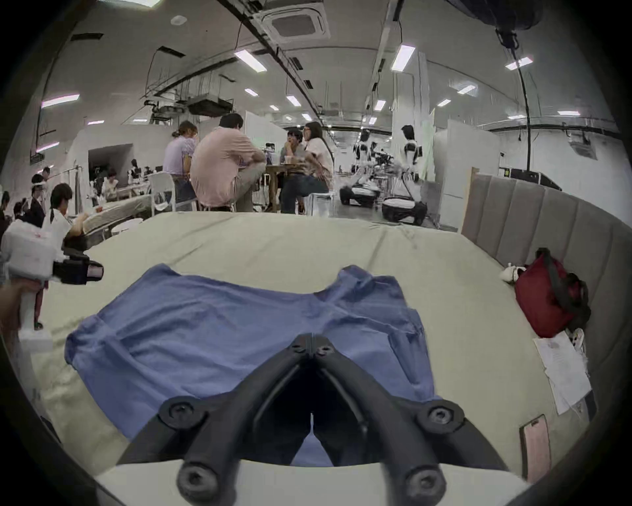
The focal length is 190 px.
### Can you measure the spot at pixel x=293, y=108 to the spot at pixel x=408, y=122?
(A) 4.82 meters
(B) 7.93 meters
(C) 21.51 meters
(D) 13.06 meters
(A) 4.82 meters

### how far away is the spot at pixel x=293, y=108 from the camera in this shot
(A) 4.28 meters
(B) 6.31 meters
(B) 6.31 meters

### Camera distance of the spot at pixel x=402, y=200?
(A) 1.52 meters
(B) 2.60 meters
(B) 2.60 meters

### Which one is farther, camera-wise: the spot at pixel x=330, y=88 or the spot at pixel x=379, y=293?
(A) the spot at pixel x=330, y=88
(B) the spot at pixel x=379, y=293
(A) the spot at pixel x=330, y=88

### How much distance separates the camera from the spot at pixel x=442, y=396?
(A) 0.25 meters
(B) 0.58 meters
(C) 0.38 meters
(D) 0.17 meters
(D) 0.17 meters

### Of the two, the spot at pixel x=479, y=292 and the spot at pixel x=408, y=122, which one is farther back?
(A) the spot at pixel x=408, y=122
(B) the spot at pixel x=479, y=292
(A) the spot at pixel x=408, y=122

